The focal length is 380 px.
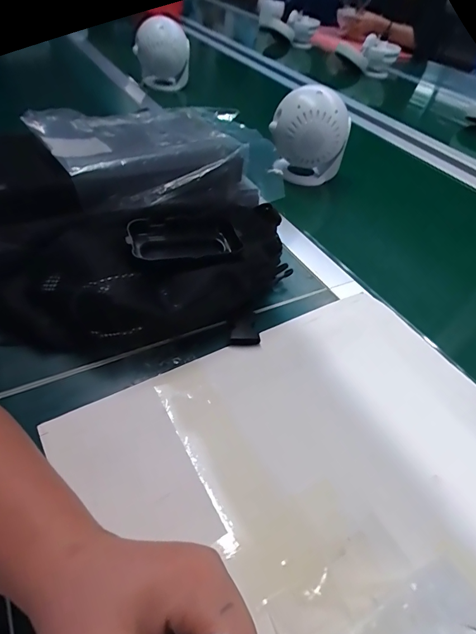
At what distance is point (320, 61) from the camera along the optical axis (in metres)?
1.490

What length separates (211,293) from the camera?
1.186 feet

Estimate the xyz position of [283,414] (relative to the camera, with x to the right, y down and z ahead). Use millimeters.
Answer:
(38, 82, 321)

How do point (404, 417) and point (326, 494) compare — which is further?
point (404, 417)

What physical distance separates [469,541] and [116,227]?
0.406 meters

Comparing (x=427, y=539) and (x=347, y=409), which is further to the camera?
(x=347, y=409)

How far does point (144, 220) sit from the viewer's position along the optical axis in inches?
15.31

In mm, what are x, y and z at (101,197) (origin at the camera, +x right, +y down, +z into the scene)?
(-135, -118, 379)

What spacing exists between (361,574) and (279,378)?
153 mm

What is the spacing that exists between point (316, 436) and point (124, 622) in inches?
7.95

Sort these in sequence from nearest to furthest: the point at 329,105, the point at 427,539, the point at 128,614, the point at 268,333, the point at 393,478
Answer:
1. the point at 128,614
2. the point at 427,539
3. the point at 393,478
4. the point at 268,333
5. the point at 329,105

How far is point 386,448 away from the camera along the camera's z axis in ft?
1.014

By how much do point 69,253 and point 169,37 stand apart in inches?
25.75

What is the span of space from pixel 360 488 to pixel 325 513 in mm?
36

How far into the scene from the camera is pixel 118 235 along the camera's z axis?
41.2 centimetres

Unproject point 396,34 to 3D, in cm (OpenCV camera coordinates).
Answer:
(56.4, -100.4, 135.8)

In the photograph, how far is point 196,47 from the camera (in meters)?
2.221

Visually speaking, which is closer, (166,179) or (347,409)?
(347,409)

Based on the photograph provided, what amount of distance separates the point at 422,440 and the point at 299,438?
0.102 meters

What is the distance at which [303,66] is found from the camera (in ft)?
4.566

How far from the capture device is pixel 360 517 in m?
0.270

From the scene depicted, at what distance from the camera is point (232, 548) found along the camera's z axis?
244mm

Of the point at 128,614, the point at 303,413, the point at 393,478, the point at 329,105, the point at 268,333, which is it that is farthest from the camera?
the point at 329,105
